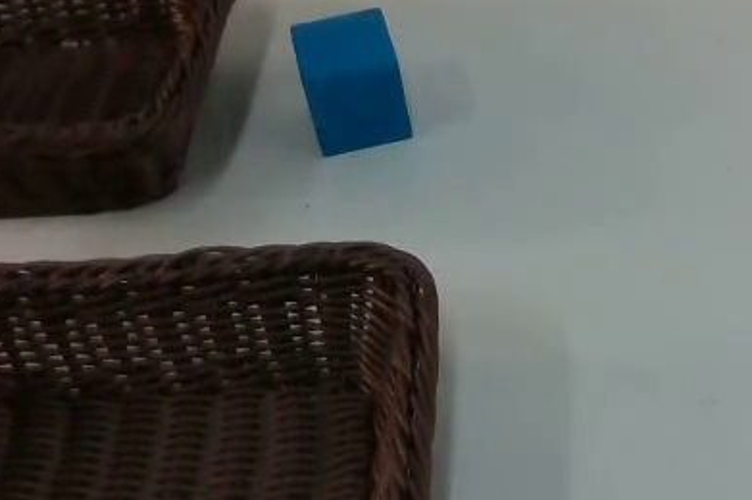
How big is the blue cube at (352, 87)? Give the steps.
Actual size ~ 6.7 cm
Edges: (337, 15), (366, 147)
Size in the image = sqrt((366 - 337)**2 + (147 - 15)**2) = 135 px
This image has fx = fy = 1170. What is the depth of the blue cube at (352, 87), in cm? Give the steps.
Distance from the camera = focal length * actual size / size in the image = 1170 * 6.7 / 135 = 58.1 cm
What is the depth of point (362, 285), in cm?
47.3
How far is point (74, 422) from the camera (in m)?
0.499
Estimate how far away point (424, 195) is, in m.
0.593
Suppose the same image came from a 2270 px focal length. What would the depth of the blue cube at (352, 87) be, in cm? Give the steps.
Distance from the camera = focal length * actual size / size in the image = 2270 * 6.7 / 135 = 112.7 cm
